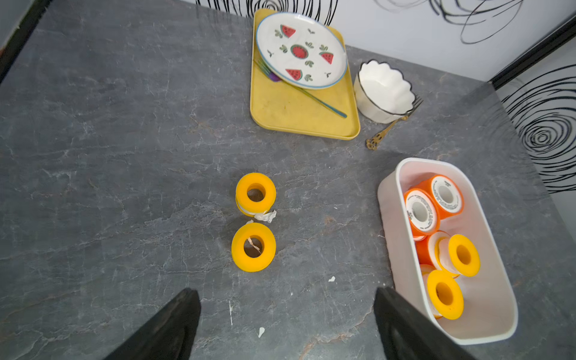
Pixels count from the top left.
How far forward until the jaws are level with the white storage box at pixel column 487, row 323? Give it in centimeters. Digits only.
11.2

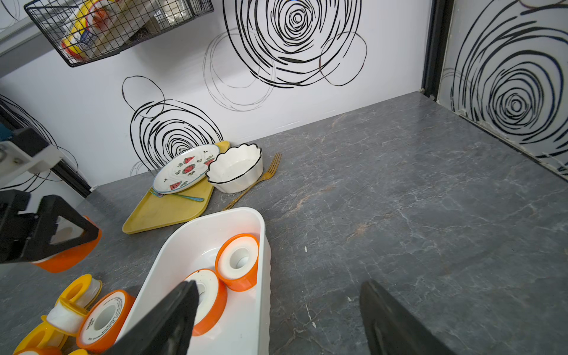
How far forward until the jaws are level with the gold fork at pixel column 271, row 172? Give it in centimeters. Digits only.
35.5

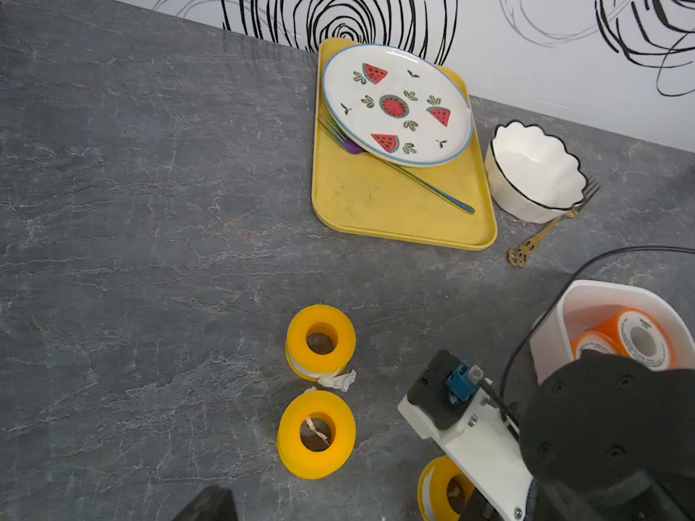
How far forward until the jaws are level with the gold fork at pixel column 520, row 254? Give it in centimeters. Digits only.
36.6

